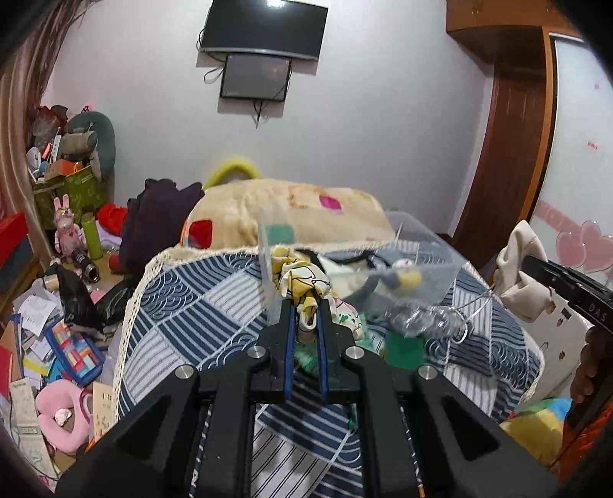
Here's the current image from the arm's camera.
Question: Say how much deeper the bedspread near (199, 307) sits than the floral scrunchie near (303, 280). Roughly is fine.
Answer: 13 cm

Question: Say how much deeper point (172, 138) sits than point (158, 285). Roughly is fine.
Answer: 94 cm

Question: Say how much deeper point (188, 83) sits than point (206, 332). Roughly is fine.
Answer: 83 cm

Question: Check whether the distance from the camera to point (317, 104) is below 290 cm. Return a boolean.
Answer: true

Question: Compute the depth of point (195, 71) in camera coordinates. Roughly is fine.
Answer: 102 cm

